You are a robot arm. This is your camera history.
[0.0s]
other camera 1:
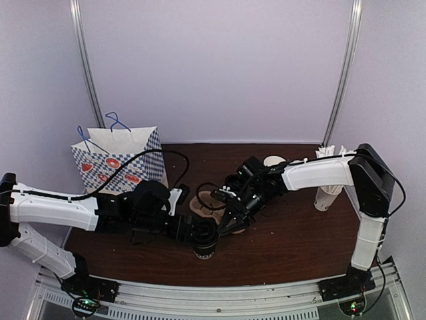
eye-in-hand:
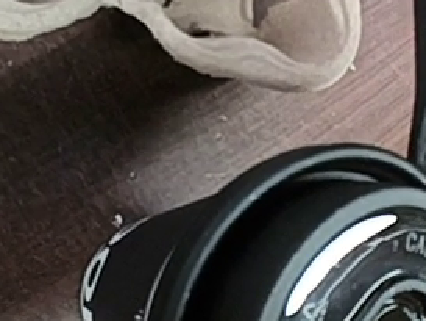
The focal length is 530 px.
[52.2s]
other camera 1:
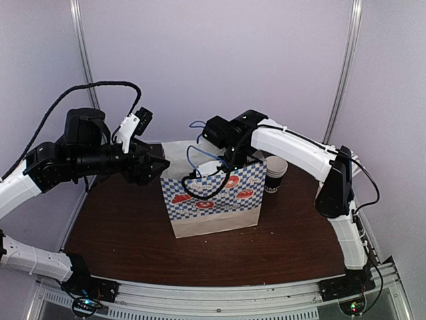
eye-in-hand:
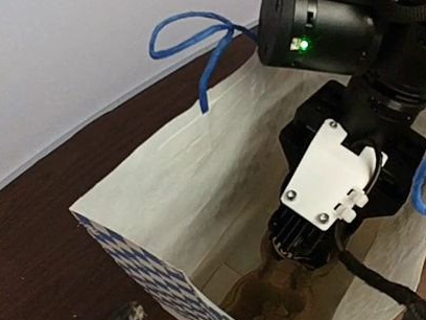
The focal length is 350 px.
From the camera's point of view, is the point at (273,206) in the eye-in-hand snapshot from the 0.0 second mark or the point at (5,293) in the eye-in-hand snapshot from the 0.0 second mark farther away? point at (5,293) in the eye-in-hand snapshot from the 0.0 second mark
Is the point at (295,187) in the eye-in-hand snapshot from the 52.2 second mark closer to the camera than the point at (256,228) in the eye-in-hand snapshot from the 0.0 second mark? No
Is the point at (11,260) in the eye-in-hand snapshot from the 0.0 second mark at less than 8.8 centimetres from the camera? No
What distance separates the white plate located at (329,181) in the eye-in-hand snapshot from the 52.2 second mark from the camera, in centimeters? 21.7
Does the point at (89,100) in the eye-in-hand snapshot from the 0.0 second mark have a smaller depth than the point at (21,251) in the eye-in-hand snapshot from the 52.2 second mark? Yes
